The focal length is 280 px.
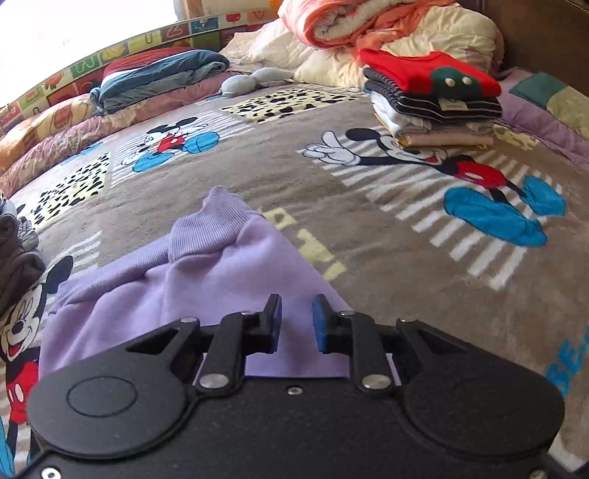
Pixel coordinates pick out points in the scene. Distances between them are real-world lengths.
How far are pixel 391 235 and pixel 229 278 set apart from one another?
0.142 metres

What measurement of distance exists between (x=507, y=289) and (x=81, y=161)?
964mm

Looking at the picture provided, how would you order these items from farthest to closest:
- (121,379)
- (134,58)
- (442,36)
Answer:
(134,58), (442,36), (121,379)

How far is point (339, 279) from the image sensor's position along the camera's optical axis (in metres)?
0.206

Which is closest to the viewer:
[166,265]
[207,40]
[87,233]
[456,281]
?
[456,281]

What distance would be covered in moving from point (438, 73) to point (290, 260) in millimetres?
341

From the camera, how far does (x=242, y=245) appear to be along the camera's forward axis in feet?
0.688

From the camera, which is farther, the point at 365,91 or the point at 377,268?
the point at 365,91

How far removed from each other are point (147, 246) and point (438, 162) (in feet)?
1.216

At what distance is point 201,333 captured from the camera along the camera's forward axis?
0.294 feet

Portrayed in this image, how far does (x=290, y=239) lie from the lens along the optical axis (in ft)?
0.807

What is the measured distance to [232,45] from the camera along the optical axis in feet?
3.651

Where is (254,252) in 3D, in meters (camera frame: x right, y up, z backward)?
(-0.030, -0.011, -0.196)

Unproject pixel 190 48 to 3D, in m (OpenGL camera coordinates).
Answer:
(-0.553, 0.987, -1.107)

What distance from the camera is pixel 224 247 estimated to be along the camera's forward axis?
21.2 centimetres

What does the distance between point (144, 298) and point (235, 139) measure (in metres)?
0.345

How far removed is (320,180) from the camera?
1.037 ft

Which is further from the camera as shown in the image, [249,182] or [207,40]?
[207,40]

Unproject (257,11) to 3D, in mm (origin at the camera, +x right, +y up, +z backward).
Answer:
(-222, 1300, -1177)

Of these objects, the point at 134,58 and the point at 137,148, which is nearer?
the point at 137,148

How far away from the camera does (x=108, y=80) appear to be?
2.578 ft

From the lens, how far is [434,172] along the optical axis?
30.8 cm

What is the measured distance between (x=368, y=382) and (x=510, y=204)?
1.007 ft
